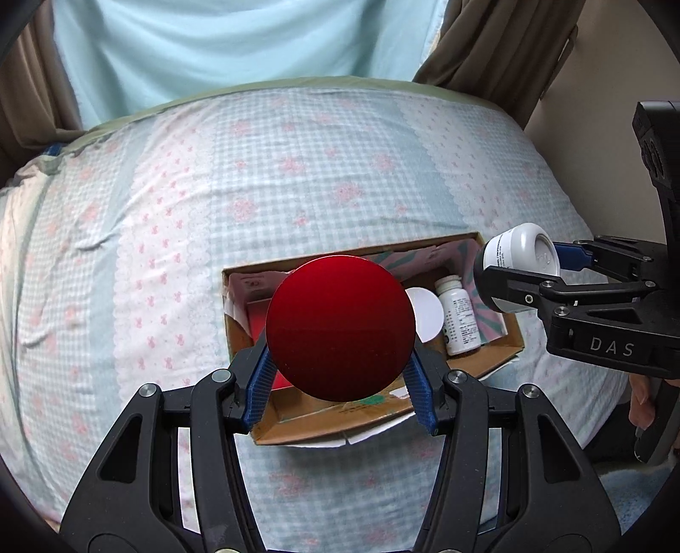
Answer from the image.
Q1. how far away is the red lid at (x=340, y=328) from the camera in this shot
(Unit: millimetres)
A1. Close to 87 millimetres.

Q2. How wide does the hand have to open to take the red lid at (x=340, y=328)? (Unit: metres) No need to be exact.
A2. Approximately 0.05 metres.

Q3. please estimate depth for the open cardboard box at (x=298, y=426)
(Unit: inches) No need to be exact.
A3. Looks like 9 inches.

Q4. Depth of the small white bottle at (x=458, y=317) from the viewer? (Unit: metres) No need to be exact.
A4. Close to 0.31 metres.

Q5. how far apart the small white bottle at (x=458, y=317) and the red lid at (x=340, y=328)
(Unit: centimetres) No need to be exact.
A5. Close to 28 centimetres.

